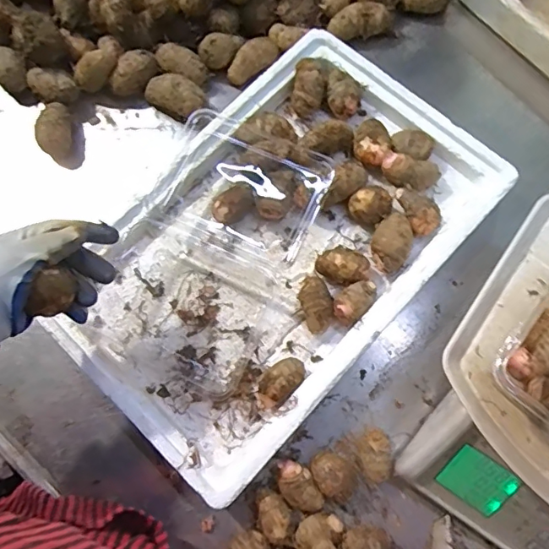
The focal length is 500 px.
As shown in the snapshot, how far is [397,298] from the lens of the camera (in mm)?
509

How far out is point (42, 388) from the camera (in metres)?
0.55

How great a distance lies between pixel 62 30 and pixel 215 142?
27.1cm

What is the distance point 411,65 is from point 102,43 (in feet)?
1.32

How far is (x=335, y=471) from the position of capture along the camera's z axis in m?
0.48

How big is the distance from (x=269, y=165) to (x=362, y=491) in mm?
358

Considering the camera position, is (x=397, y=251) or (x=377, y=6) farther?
(x=377, y=6)

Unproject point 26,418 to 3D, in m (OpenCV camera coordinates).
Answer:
(-0.274, 0.159, 0.551)

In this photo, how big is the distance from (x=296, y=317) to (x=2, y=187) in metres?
0.43

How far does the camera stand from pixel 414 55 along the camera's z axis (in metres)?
0.64

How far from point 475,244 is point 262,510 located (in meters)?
0.36

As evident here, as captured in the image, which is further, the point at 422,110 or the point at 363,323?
the point at 422,110

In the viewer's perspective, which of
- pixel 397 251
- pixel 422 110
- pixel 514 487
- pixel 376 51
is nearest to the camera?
pixel 514 487

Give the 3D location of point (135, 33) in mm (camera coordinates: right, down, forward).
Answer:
(-175, -304, 628)

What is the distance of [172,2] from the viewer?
0.61 metres

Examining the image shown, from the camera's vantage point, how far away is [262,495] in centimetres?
48.7

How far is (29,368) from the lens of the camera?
56.3 cm

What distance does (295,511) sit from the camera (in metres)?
0.48

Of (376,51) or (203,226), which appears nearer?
(203,226)

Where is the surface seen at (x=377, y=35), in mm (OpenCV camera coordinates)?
(131, -305, 635)

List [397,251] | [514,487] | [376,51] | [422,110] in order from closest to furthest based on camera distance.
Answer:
[514,487], [397,251], [422,110], [376,51]

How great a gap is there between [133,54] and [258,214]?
274 millimetres

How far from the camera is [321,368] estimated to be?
1.662ft
